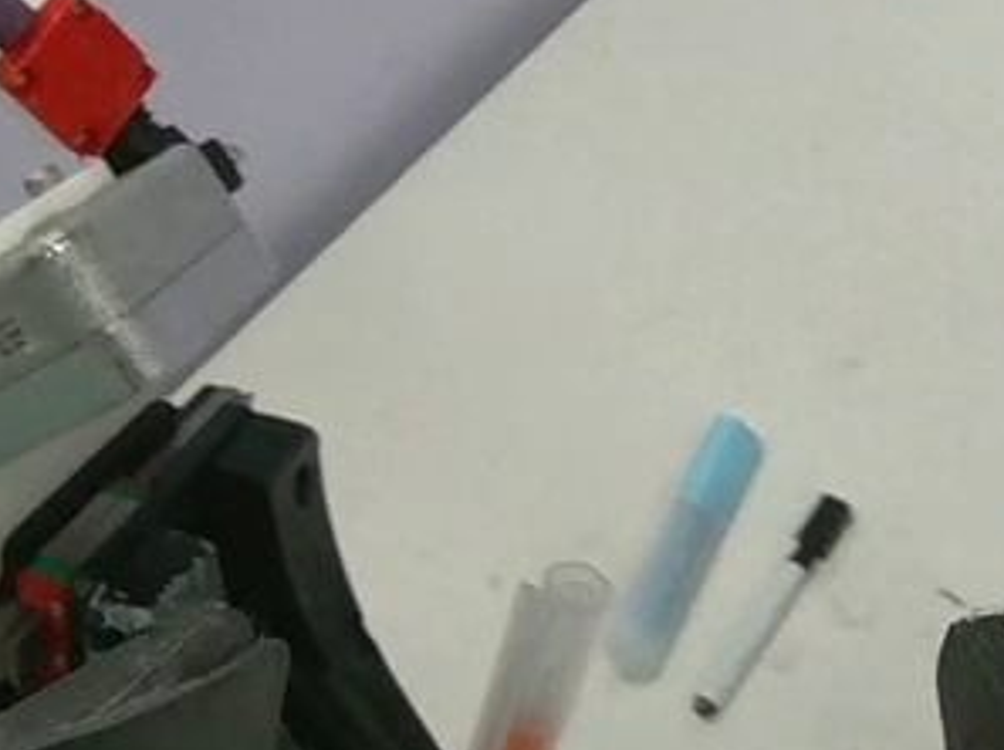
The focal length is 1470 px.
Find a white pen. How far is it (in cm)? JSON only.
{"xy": [826, 518], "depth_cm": 59.8}
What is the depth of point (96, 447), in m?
0.239
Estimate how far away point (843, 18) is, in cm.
77.3
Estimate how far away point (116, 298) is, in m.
0.193
